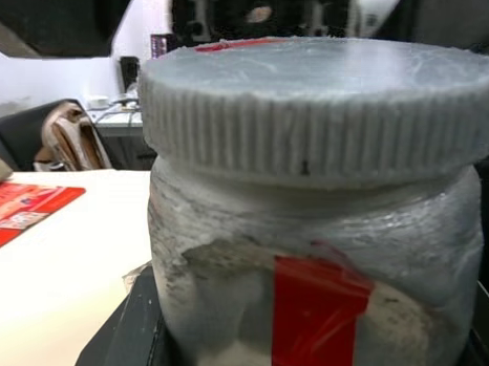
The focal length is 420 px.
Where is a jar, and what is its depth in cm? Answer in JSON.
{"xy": [314, 207], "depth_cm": 5.2}
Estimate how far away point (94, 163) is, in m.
1.125
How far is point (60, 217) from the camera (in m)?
0.576
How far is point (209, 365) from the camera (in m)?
0.063
